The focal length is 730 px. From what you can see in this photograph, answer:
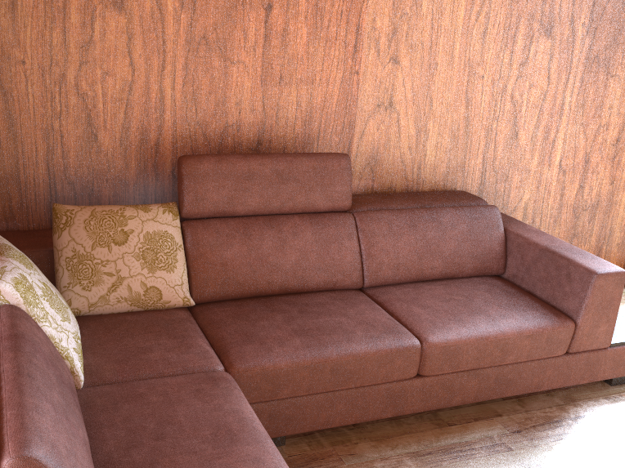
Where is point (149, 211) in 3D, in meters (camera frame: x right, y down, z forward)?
(-0.52, -0.07, 2.31)

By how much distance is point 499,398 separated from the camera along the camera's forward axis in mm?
2475

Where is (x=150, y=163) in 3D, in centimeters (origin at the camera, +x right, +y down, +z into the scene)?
(-57, -25, 253)

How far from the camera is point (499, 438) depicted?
7.62ft

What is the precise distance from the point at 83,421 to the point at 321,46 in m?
1.63

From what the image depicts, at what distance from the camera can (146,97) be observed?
245 cm

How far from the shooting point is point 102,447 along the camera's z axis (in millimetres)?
1586

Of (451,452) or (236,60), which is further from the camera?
(236,60)

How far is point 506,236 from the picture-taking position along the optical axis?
113 inches

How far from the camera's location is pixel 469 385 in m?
2.39

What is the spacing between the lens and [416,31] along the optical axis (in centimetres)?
279

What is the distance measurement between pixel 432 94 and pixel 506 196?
63 centimetres

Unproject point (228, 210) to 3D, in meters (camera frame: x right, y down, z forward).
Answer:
(-0.28, -0.08, 2.44)

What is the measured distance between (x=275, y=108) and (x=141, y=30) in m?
0.55

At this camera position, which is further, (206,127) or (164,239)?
(206,127)

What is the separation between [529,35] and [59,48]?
73.5 inches

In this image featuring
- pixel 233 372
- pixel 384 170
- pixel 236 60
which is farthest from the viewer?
pixel 384 170

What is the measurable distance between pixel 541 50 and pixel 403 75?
2.17 feet

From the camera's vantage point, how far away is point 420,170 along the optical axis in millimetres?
3002

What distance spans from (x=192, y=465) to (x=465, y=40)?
204 cm

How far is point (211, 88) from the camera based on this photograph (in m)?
2.54

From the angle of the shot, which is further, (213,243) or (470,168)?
(470,168)

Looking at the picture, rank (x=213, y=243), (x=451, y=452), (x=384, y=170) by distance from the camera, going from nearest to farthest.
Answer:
(x=451, y=452), (x=213, y=243), (x=384, y=170)
